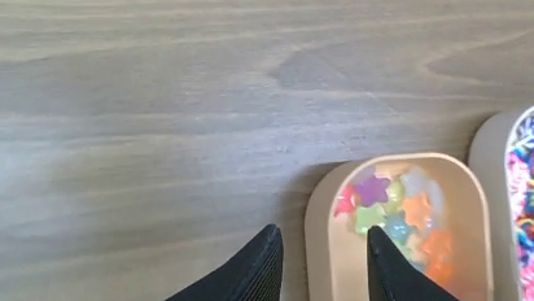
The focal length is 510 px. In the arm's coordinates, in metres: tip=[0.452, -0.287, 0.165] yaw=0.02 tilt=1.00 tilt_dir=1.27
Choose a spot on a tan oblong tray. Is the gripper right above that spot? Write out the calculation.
Tan oblong tray: at (329, 284)
Spot straight below the gripper: (218, 221)
Offset right in the image ≈ 0.050 m
Offset up in the image ≈ -0.032 m
Image right, in the arm's axes = (cos(yaw), sin(yaw)) = (cos(0.02), sin(0.02)) = (1.000, 0.020)
Image up, in the arm's axes = (-sin(yaw), cos(yaw)) = (-0.020, 1.000)
Move = offset right * image right + offset up * image up = 0.050 * (1.000, 0.020) + (-0.032) * (-0.020, 1.000) = (0.051, -0.031) m
Goal = tip + move = (0.452, -0.287) + (0.051, -0.031) = (0.503, -0.318) m
Length of the move = sqrt(0.051^2 + (-0.031)^2) = 0.060 m
Lined up (within 0.02 m)? 0.060 >= 0.02, so no
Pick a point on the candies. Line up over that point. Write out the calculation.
Candies: at (407, 217)
Spot straight below the gripper: (218, 221)
Offset right in the image ≈ 0.114 m
Offset up in the image ≈ 0.001 m
Image right, in the arm's axes = (cos(yaw), sin(yaw)) = (cos(0.02), sin(0.02)) = (1.000, 0.020)
Image up, in the arm's axes = (-sin(yaw), cos(yaw)) = (-0.020, 1.000)
Move = offset right * image right + offset up * image up = 0.114 * (1.000, 0.020) + 0.001 * (-0.020, 1.000) = (0.114, 0.003) m
Goal = tip + move = (0.452, -0.287) + (0.114, 0.003) = (0.566, -0.284) m
Length of the move = sqrt(0.114^2 + 0.003^2) = 0.114 m
Already lined up (within 0.02 m)? 0.114 >= 0.02, so no
